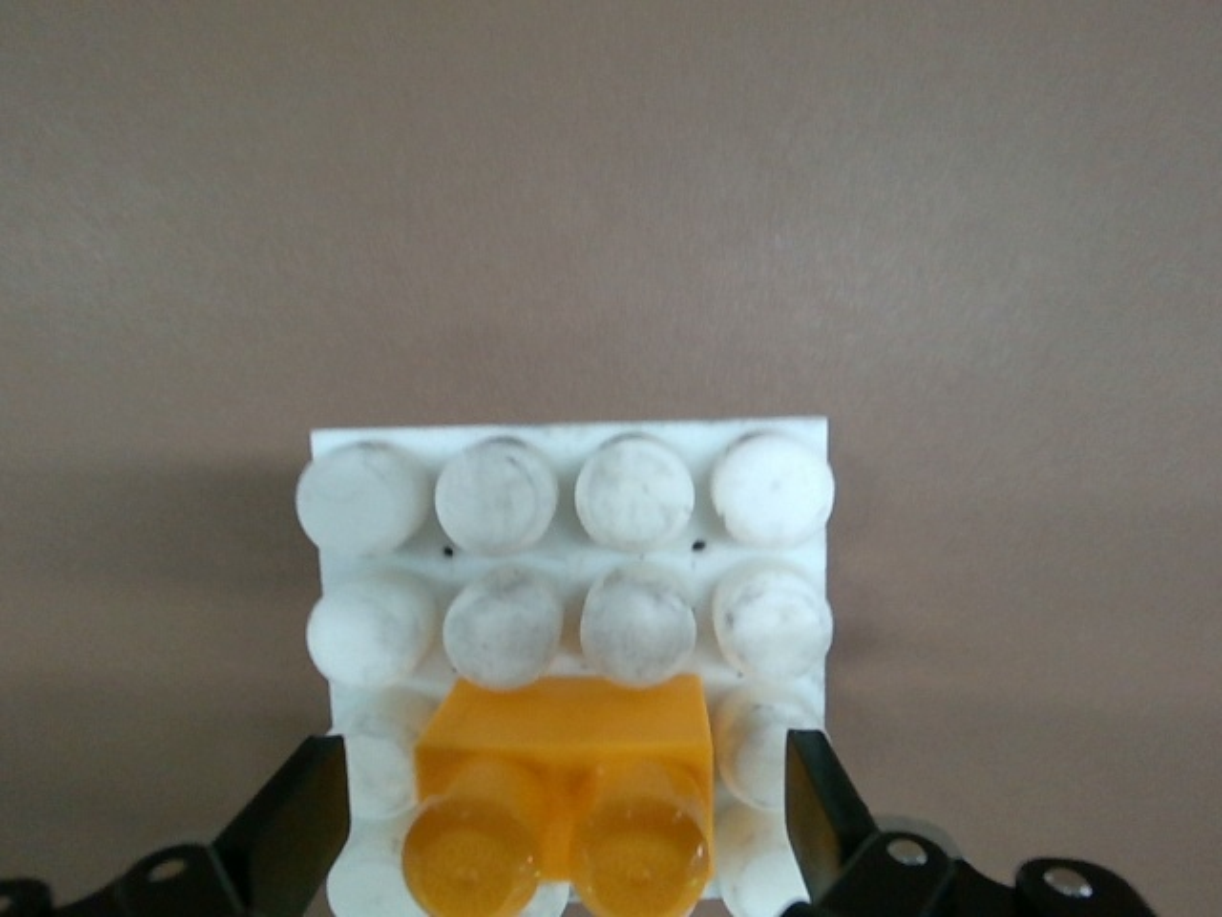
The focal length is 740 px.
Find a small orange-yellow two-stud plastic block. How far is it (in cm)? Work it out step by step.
Location: (575, 782)
Edge pixels: (421, 795), (711, 795)
Apparent span = 711 - 421 = 290 px
True span ≈ 5.6 cm
Distance = focal length * true span / apparent span = 740 * 5.6 / 290 = 14.3 cm
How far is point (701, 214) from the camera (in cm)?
17.3
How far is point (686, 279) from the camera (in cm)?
17.6
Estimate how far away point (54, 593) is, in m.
0.19
